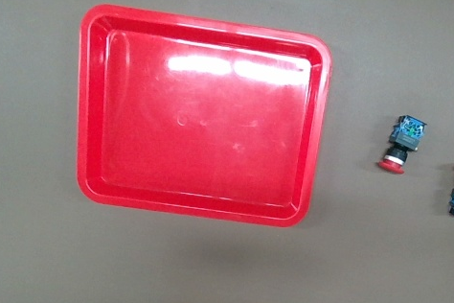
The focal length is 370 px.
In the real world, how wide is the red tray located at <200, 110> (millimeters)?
329 mm

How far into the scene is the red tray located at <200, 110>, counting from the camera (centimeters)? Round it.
53 cm

